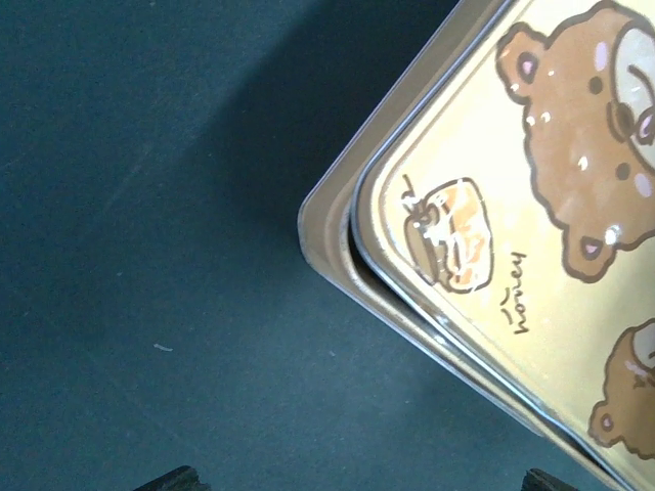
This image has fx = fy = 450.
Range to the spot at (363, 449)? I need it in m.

0.187 m

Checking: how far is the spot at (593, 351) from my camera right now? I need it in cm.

13.1 cm

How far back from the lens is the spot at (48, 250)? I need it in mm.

150 mm

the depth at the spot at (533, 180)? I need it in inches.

4.6 in

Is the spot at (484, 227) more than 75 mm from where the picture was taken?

yes

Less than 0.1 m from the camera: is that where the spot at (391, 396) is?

no

